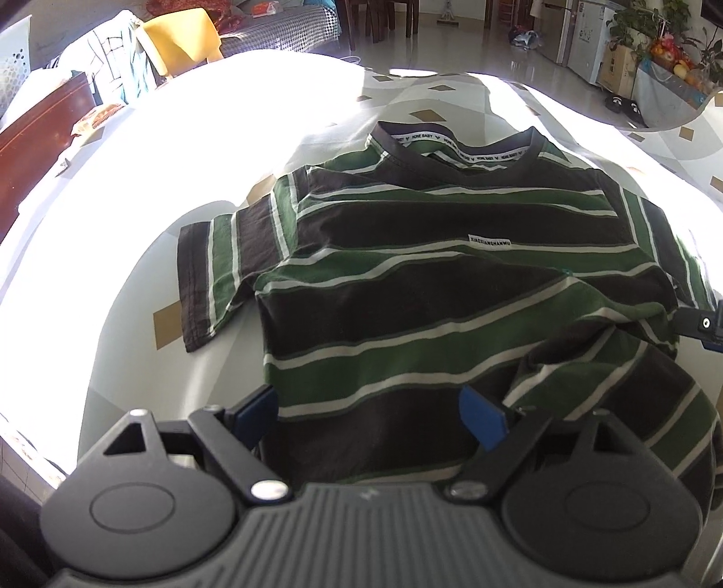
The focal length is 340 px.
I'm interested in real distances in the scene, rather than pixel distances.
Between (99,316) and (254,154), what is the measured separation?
0.30 metres

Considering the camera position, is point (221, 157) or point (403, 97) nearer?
point (221, 157)

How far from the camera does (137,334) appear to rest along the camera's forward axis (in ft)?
0.86

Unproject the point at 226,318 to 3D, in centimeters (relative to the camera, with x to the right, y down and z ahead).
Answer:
(-11.2, 0.6, 24.9)

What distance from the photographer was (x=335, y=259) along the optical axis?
234 millimetres

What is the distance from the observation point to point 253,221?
32.7cm

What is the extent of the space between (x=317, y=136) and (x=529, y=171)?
29.7 centimetres

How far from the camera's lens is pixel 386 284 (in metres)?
0.22

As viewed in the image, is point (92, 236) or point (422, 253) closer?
point (422, 253)

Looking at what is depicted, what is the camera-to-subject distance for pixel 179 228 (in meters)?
0.34

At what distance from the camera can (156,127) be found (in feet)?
1.28

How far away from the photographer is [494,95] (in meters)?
0.54

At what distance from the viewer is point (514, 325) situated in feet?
0.66

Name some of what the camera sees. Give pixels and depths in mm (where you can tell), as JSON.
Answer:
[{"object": "collar", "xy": [457, 144], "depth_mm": 307}, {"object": "white fridge", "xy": [583, 40]}, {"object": "sunlit table", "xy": [135, 316], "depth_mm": 270}]

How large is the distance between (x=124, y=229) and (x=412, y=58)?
2.29 meters

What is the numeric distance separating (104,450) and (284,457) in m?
0.12

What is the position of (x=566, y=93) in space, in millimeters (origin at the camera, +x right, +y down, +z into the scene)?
(1311, -1442, 1600)

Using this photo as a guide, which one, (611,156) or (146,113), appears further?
(611,156)
